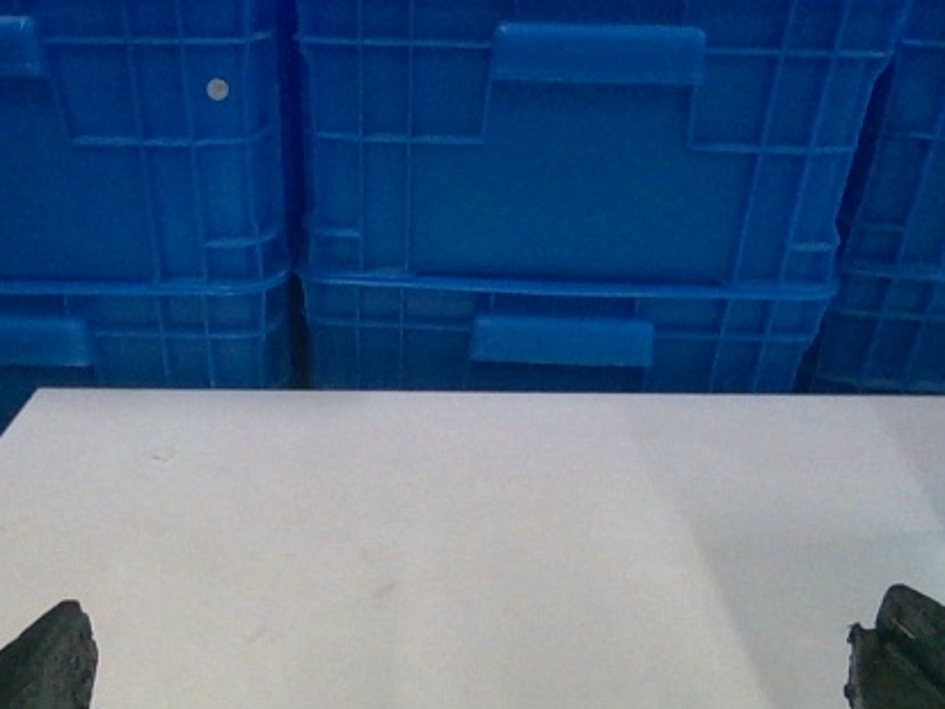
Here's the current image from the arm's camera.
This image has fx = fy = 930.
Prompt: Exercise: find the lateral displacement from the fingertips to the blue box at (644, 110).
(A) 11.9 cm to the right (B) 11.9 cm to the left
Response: (A) 11.9 cm to the right

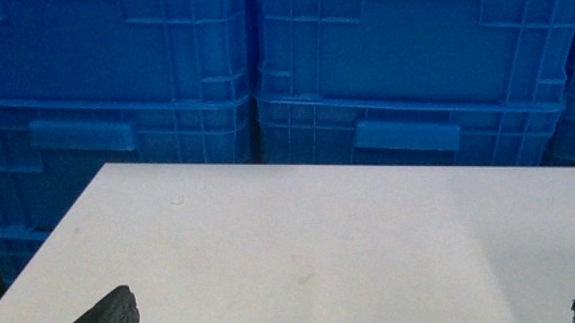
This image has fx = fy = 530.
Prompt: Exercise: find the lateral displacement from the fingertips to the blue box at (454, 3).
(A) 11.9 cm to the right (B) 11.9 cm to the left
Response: (A) 11.9 cm to the right

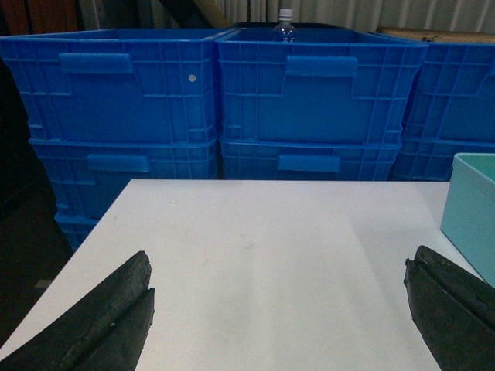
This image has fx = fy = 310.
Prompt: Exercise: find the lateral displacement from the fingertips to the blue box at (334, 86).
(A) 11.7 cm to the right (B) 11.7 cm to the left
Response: (A) 11.7 cm to the right

